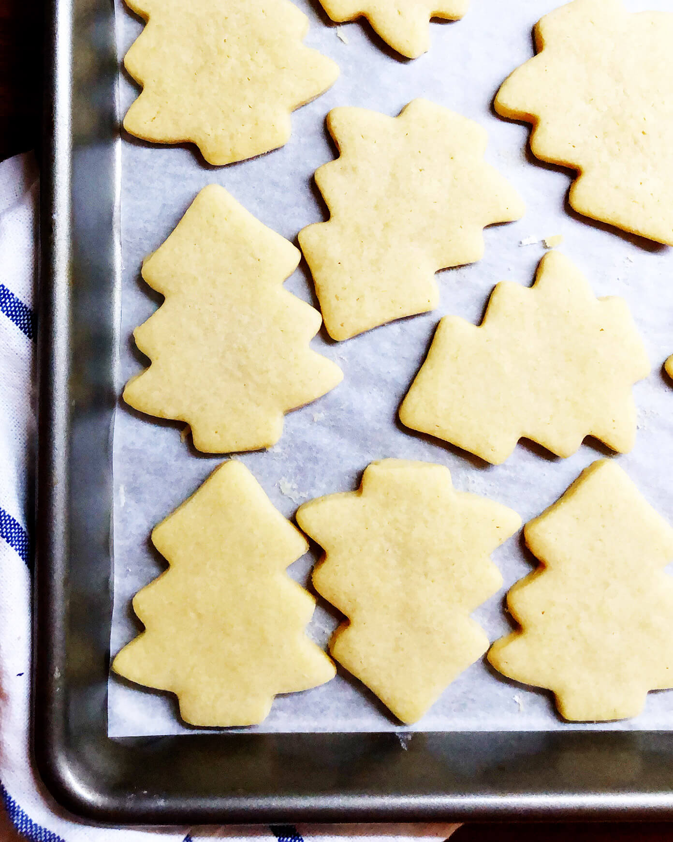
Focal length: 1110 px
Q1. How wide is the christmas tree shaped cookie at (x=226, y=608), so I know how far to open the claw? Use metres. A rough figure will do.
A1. Roughly 0.06 metres.

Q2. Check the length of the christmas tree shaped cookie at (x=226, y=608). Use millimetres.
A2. 90 millimetres or so.

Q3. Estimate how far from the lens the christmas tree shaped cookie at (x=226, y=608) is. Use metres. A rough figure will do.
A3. Close to 0.38 metres.

